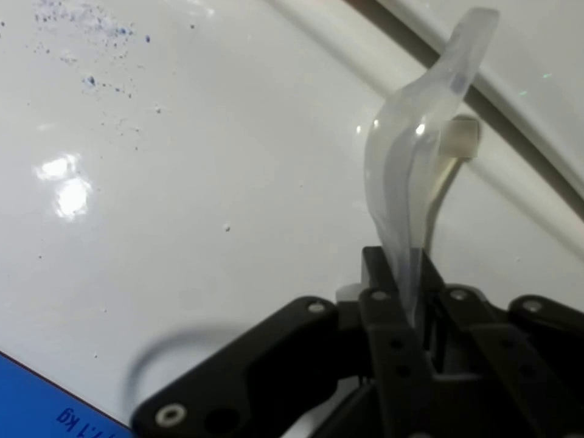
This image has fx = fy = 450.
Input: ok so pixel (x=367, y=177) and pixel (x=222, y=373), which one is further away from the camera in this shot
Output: Pixel (x=367, y=177)
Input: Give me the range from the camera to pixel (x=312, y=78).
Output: 17.5 centimetres
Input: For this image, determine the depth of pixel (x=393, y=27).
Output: 19.4 centimetres
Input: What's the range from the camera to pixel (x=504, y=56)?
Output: 18.5 centimetres
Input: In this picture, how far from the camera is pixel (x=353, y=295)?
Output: 19.8 centimetres
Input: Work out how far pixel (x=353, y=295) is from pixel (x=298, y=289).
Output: 2.5 centimetres
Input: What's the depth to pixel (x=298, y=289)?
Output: 20.1 centimetres
